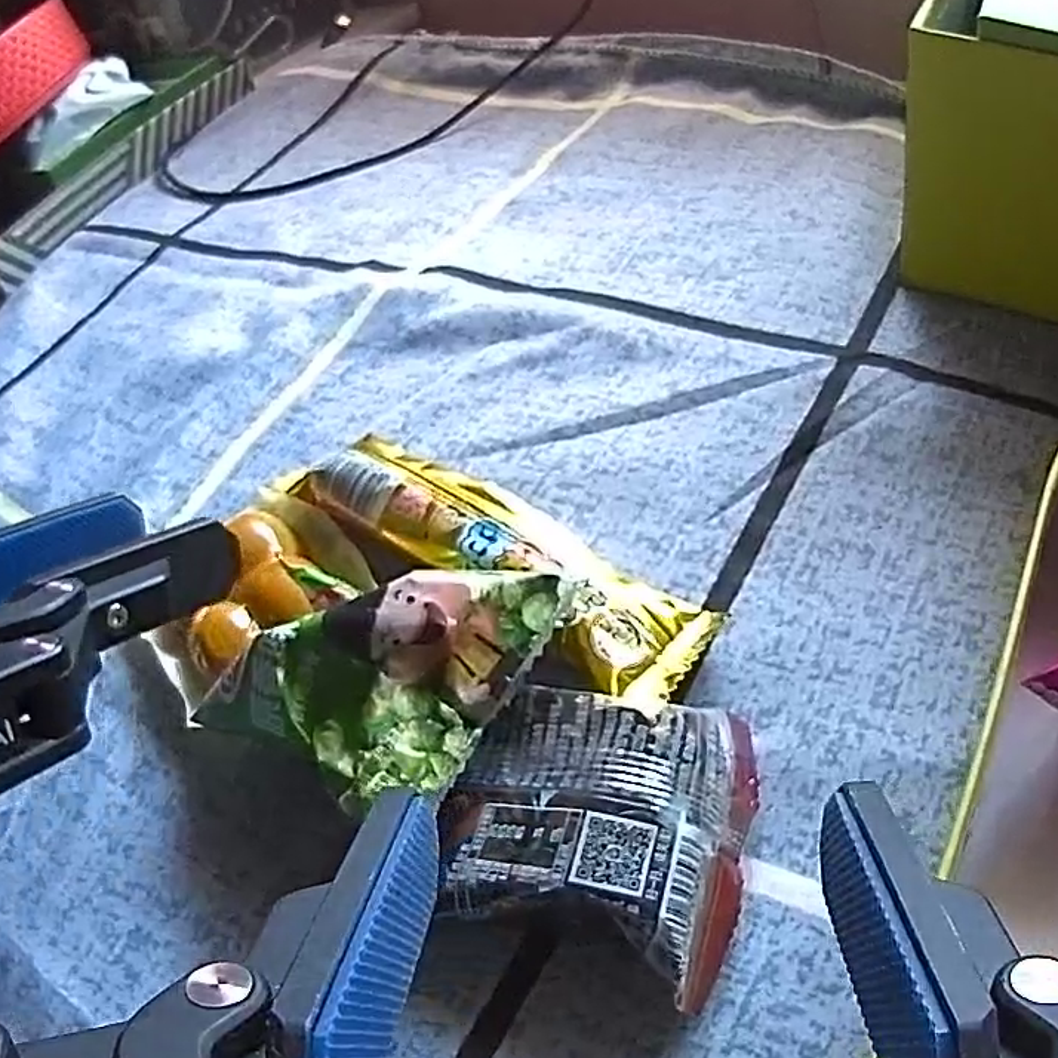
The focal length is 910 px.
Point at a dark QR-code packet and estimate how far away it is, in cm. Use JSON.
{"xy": [605, 839], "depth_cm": 16.1}
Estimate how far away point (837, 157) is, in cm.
34.1
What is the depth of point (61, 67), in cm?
42.0
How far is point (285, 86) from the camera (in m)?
0.465
